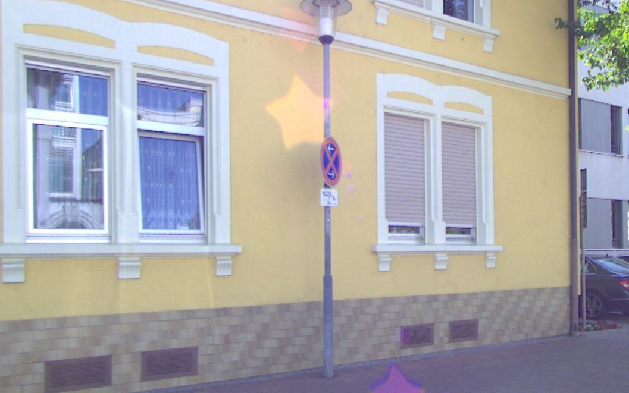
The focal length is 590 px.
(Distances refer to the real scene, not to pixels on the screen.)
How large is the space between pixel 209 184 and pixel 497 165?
4.84 m

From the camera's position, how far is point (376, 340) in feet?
26.2

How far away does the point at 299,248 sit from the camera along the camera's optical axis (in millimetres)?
7516

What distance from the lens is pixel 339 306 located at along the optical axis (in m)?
7.73

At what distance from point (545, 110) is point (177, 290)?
23.1 ft

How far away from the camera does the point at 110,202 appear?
21.6 feet

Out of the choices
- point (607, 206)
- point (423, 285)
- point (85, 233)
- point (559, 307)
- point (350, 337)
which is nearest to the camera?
point (85, 233)

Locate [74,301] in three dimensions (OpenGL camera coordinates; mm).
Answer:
(-2425, -1041, -6162)

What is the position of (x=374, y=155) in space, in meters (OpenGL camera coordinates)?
(0.85, 0.55, -8.21)

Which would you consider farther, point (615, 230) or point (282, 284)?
point (615, 230)

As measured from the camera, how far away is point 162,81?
745 centimetres

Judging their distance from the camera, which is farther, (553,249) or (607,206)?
(607,206)

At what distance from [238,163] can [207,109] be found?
70 centimetres

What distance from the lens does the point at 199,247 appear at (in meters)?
6.90

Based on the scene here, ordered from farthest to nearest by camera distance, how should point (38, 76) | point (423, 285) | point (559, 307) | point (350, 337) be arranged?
point (559, 307) → point (423, 285) → point (350, 337) → point (38, 76)

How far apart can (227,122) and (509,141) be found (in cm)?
492

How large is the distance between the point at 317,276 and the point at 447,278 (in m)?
2.28

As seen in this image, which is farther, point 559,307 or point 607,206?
point 607,206

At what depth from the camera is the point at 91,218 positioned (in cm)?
655

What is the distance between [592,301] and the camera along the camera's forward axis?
12550 mm

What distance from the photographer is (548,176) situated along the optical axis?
10074 mm

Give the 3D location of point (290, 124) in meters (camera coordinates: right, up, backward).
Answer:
(-0.29, 0.87, -7.65)

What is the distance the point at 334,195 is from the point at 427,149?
2.06m
